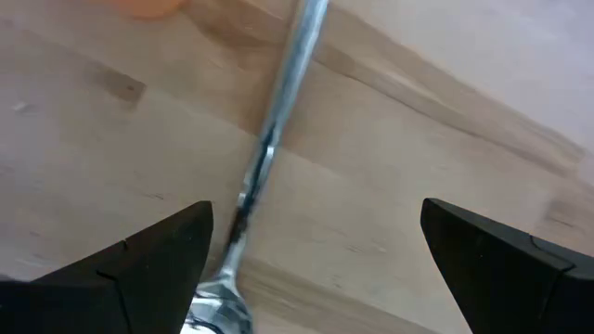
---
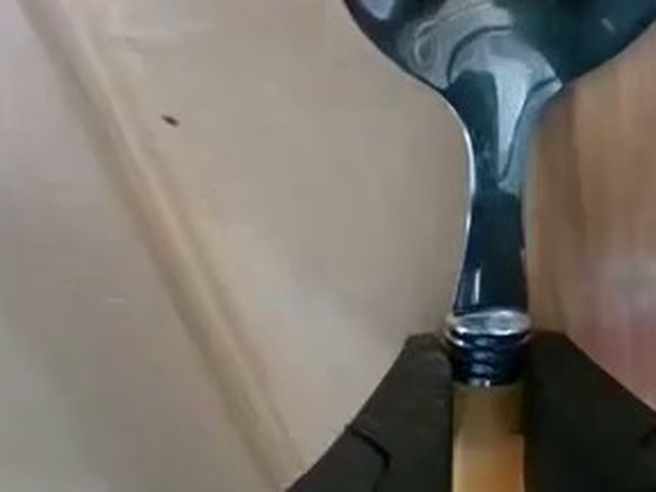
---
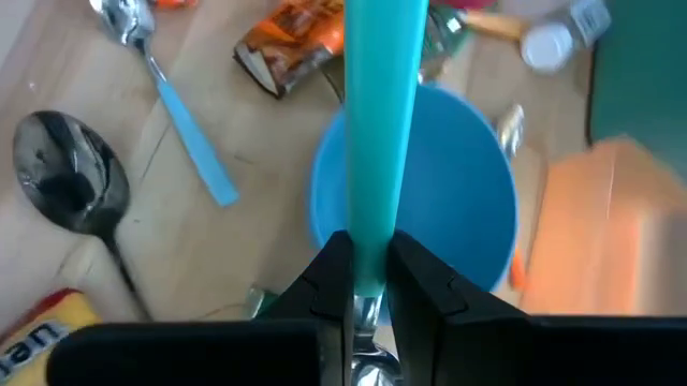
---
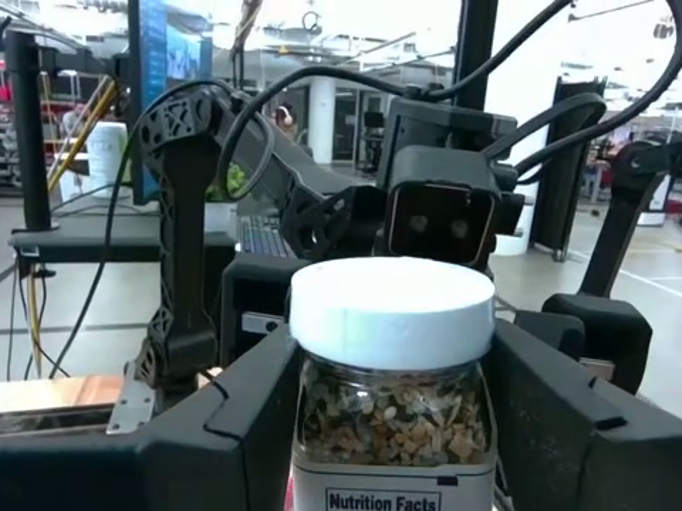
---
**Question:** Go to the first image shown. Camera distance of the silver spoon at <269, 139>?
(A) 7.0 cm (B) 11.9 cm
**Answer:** B

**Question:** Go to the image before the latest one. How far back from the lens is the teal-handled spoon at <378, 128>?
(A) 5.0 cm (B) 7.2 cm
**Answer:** B

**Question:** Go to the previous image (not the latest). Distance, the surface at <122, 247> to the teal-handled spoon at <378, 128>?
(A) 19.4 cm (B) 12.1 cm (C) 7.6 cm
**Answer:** A

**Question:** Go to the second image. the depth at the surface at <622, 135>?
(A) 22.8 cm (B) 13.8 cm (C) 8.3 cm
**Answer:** C

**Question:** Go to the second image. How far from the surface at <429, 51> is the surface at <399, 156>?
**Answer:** 1.7 cm

